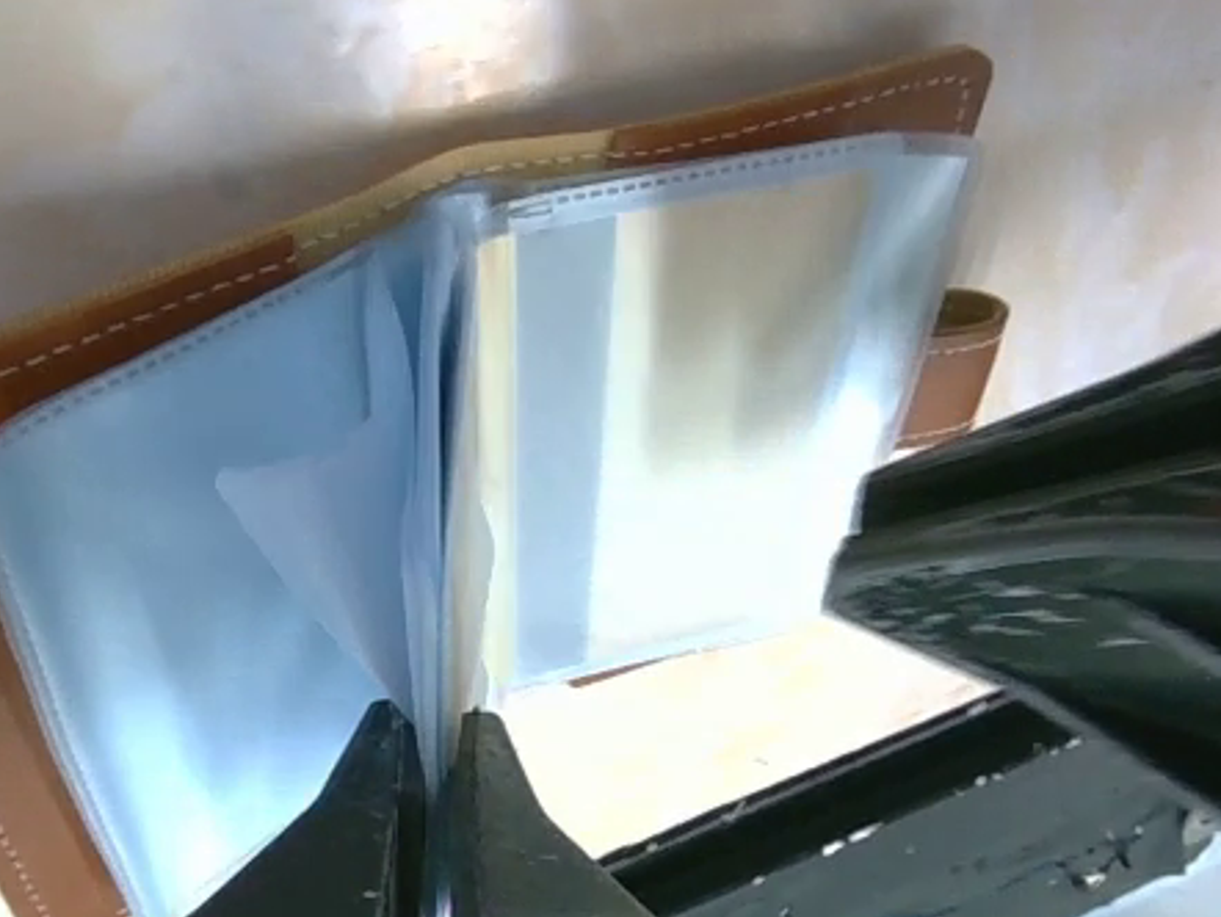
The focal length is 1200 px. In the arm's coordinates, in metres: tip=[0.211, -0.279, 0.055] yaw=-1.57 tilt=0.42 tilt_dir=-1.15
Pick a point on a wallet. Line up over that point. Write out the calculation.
Wallet: pixel (443, 451)
Spot straight below the gripper: (326, 544)
Offset right in the image ≈ 0.009 m
Offset up in the image ≈ 0.029 m
Image right, in the arm's axes = (cos(yaw), sin(yaw)) = (cos(-1.57), sin(-1.57)) = (0.001, -1.000)
Image up, in the arm's axes = (-sin(yaw), cos(yaw)) = (1.000, 0.001)
Move = offset right · image right + offset up · image up = 0.009 · (0.001, -1.000) + 0.029 · (1.000, 0.001) = (0.029, -0.009) m
New position = tip + move = (0.211, -0.279) + (0.029, -0.009) = (0.240, -0.288) m
Length of the move = √(0.029² + (-0.009)²) = 0.030 m
Lined up before moving (within 0.02 m)? 0.030 ≥ 0.02, so no
